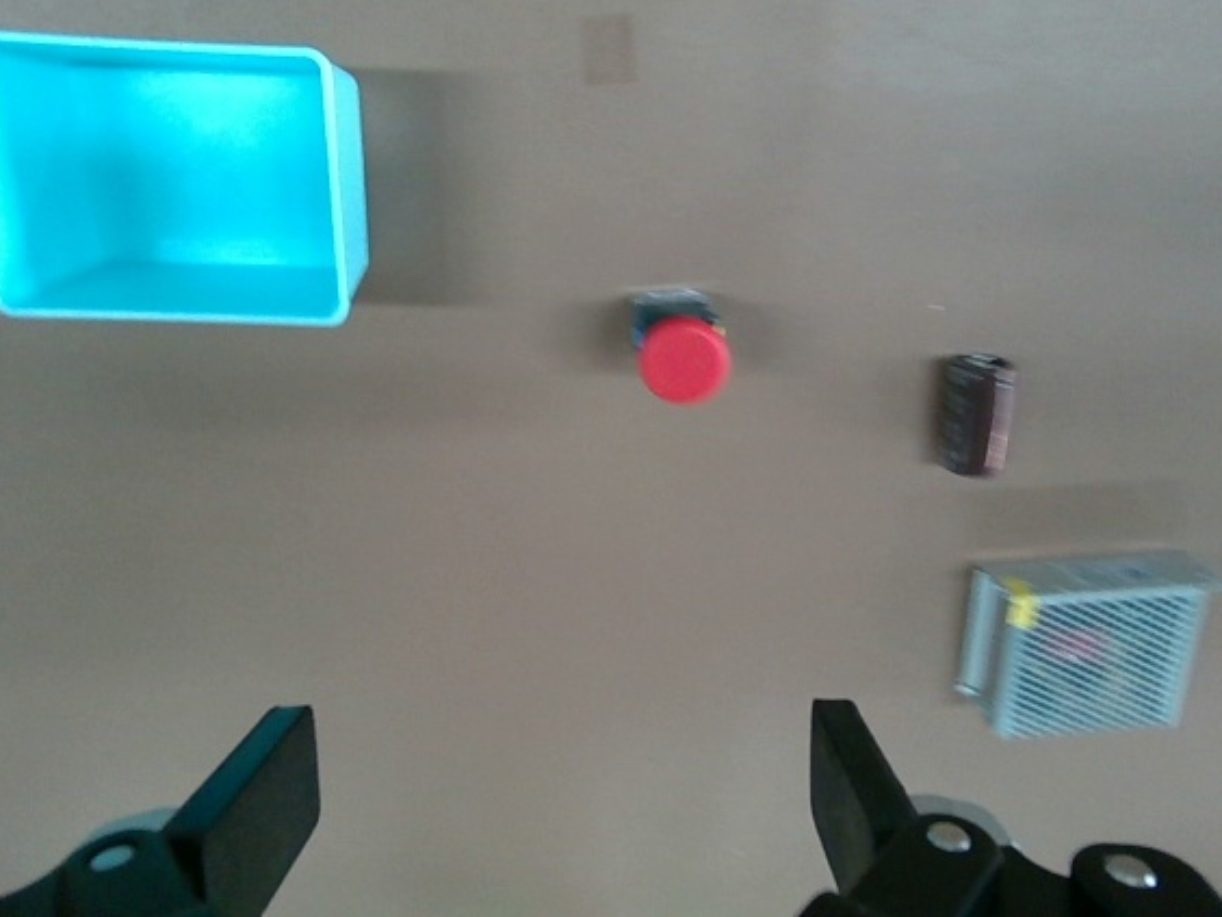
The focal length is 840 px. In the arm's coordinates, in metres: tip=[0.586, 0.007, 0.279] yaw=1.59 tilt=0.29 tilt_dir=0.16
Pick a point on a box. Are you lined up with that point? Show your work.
Box: at (159, 181)
Going straight down, the gripper lands at: (577, 324)
Error right in the picture ≈ -0.196 m
Error up in the picture ≈ 0.077 m
Picture right, in the arm's axes = (cos(yaw), sin(yaw)) = (cos(1.59), sin(1.59)) = (-0.019, 1.000)
Picture up, in the arm's axes = (-sin(yaw), cos(yaw)) = (-1.000, -0.019)
Move = error right × picture right + error up × picture up = -0.196 × (-0.019, 1.000) + 0.077 × (-1.000, -0.019) = (-0.073, -0.197) m
Target = tip + move = (0.586, 0.007) + (-0.073, -0.197) = (0.513, -0.190) m
Distance to move = √((-0.073)² + (-0.197)²) = 0.210 m
Lined up (within 0.02 m)? 0.210 ≥ 0.02, so no
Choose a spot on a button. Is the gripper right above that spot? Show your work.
Button: at (683, 354)
Going straight down, the gripper lands at: (577, 324)
Error right in the picture ≈ 0.045 m
Error up in the picture ≈ 0.007 m (as if seen from straight overhead; perspective puts the point's pixel below the landing spot)
Picture right, in the arm's axes = (cos(yaw), sin(yaw)) = (cos(1.59), sin(1.59)) = (-0.019, 1.000)
Picture up, in the arm's axes = (-sin(yaw), cos(yaw)) = (-1.000, -0.019)
Move = error right × picture right + error up × picture up = 0.045 × (-0.019, 1.000) + 0.007 × (-1.000, -0.019) = (-0.008, 0.045) m
Target = tip + move = (0.586, 0.007) + (-0.008, 0.045) = (0.578, 0.052) m
Distance to move = √((-0.008)² + 0.045²) = 0.046 m
Lined up (within 0.02 m)? 0.046 ≥ 0.02, so no
